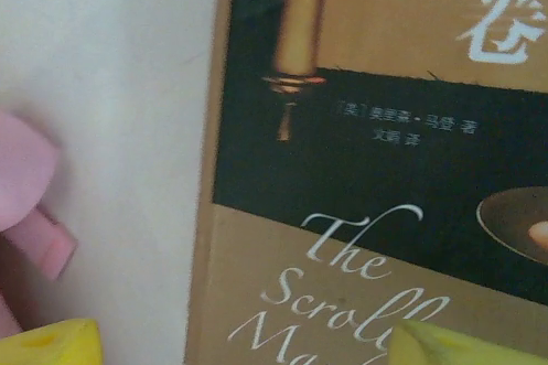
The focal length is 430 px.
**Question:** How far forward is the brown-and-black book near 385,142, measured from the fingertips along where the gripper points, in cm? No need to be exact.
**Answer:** 3 centimetres.

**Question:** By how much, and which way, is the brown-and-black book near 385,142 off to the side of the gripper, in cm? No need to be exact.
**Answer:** Right 3 centimetres.

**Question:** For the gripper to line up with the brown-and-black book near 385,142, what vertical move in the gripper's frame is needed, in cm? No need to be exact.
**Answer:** Up 3 centimetres.

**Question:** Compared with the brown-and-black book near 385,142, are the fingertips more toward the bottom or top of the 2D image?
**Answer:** Bottom.

